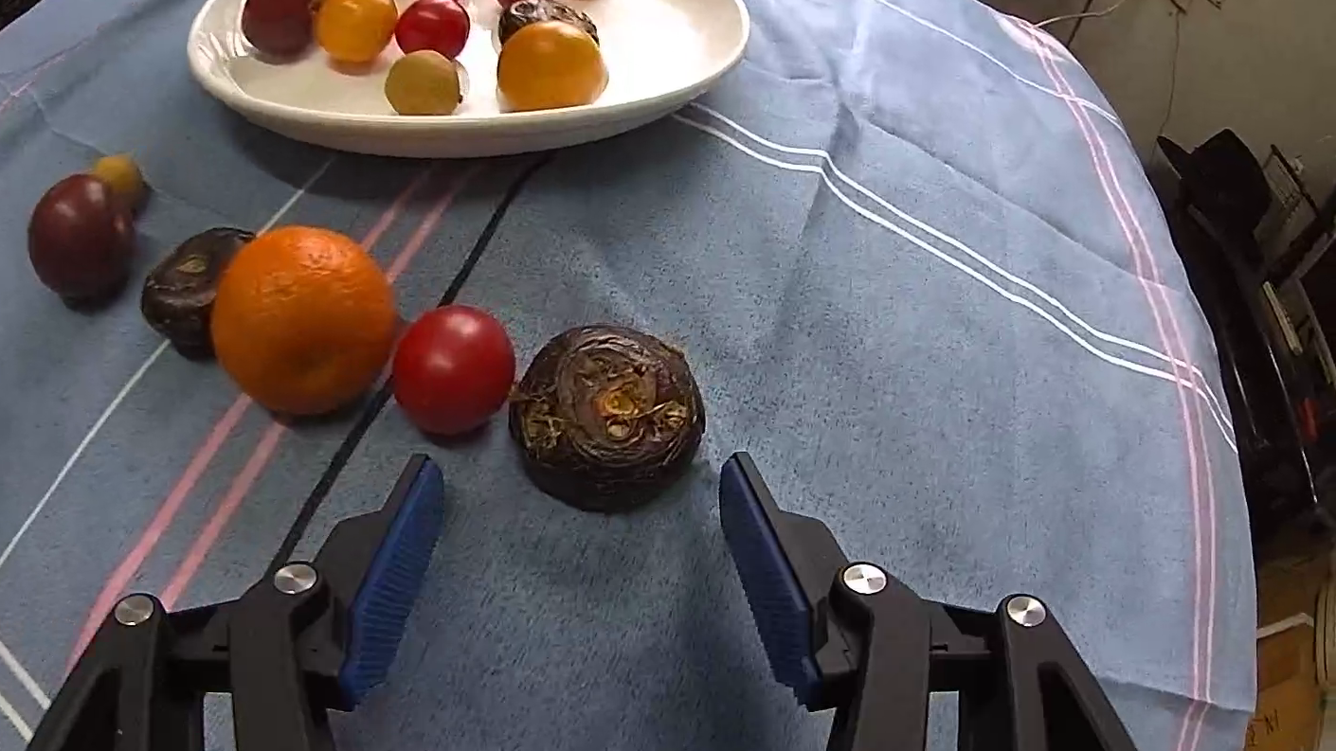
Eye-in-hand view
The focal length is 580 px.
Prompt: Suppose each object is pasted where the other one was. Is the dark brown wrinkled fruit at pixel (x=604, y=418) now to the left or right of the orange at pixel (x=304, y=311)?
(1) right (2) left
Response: (2)

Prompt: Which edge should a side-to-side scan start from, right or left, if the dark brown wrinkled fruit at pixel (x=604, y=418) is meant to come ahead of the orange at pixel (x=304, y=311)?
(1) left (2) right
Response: (2)

